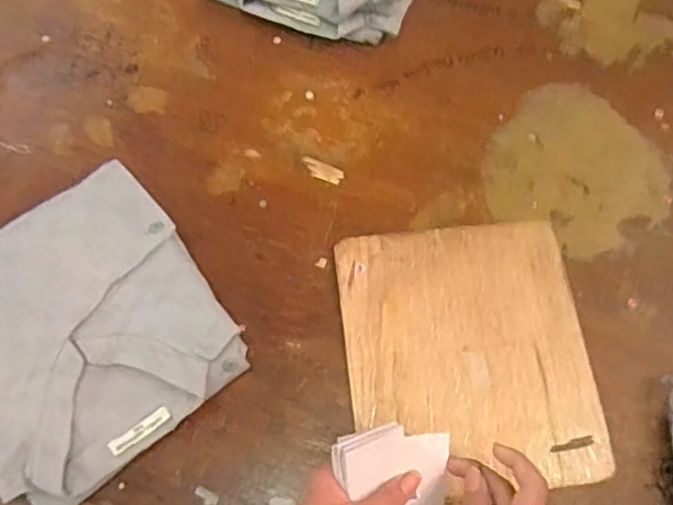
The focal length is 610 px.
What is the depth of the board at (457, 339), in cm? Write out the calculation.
Edges: (345, 358), (590, 358)
Physical size ≈ 25.8 cm
Size in the image = 590 - 345 = 245 px
Depth = focal length · physical size / size in the image = 610 · 25.8 / 245 = 64.2 cm
